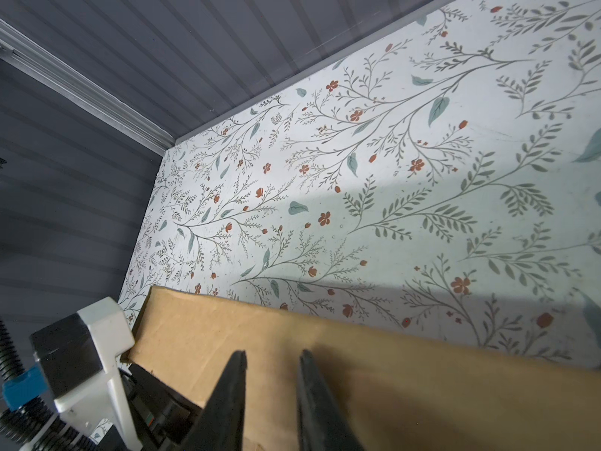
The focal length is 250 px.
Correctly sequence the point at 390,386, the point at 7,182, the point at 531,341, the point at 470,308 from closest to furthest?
the point at 390,386, the point at 531,341, the point at 470,308, the point at 7,182

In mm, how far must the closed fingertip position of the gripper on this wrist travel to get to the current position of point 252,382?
19

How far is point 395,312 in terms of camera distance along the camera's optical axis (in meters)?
0.24

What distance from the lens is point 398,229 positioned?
259 millimetres

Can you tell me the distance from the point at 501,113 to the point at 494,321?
0.548ft

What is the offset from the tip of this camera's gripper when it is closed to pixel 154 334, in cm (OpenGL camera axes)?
(-8.5, -1.9, -6.5)

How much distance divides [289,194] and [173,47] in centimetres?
34.7

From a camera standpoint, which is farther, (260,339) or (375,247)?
(375,247)

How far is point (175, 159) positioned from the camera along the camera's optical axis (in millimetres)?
594

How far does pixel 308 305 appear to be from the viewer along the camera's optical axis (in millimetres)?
285

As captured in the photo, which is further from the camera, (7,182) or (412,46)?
(7,182)

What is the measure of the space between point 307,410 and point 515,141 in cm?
26.3

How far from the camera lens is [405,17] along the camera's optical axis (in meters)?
0.36

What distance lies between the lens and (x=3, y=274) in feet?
1.33

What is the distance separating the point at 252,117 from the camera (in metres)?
0.46

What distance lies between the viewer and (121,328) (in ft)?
0.52

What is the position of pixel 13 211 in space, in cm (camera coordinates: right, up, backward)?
(-54.6, 2.4, -41.9)

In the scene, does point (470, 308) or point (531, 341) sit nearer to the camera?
point (531, 341)

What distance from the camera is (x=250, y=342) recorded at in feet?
0.38

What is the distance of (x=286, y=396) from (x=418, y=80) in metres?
0.32

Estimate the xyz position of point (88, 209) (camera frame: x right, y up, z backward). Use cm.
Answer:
(-48.3, 3.4, -52.2)

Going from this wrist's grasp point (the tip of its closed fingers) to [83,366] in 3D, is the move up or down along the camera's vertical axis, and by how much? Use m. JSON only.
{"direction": "down", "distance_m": 0.032}

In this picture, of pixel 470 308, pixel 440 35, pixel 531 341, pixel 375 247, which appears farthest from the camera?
pixel 440 35

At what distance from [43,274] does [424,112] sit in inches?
27.50

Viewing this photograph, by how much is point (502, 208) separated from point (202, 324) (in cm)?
24.0

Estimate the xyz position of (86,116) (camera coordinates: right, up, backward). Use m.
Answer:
(-0.498, 0.238, -0.528)

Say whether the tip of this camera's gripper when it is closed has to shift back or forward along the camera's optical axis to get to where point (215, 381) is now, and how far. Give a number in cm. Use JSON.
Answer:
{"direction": "forward", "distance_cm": 2.3}
